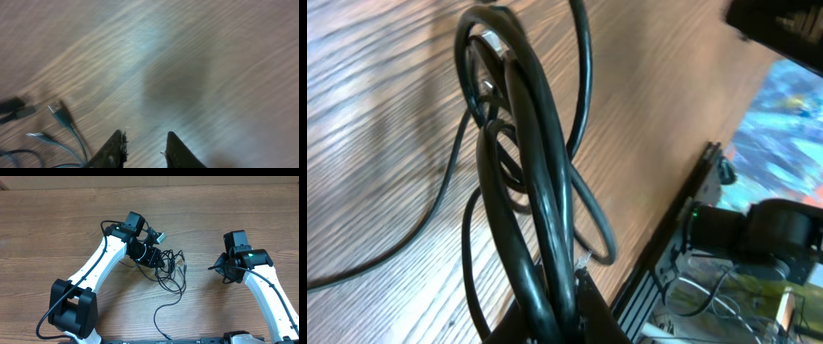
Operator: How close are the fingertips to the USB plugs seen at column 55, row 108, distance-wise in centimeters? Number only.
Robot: 19.6
